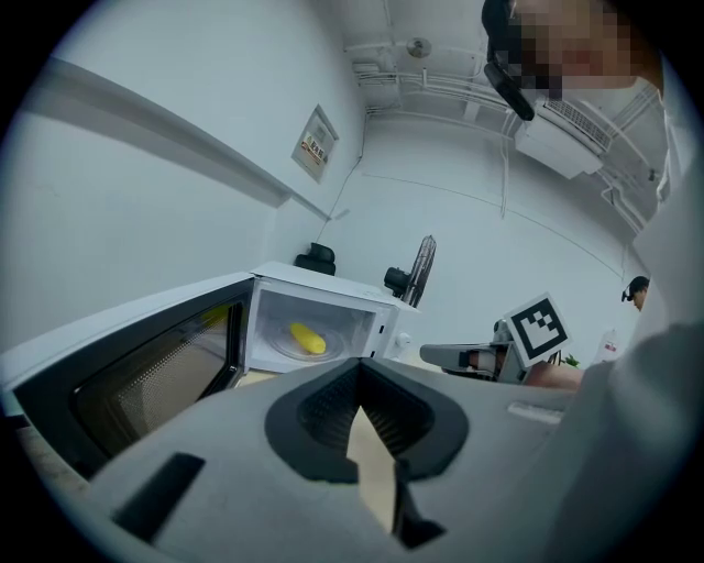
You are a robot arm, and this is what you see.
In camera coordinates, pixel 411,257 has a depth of 1.61 m.
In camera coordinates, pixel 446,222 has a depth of 1.51 m.
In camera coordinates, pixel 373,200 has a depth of 1.72 m.
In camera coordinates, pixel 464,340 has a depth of 1.47 m.
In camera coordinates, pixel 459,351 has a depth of 0.18 m.
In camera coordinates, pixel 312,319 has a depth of 0.62 m.
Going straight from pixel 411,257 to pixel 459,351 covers 1.53 m.
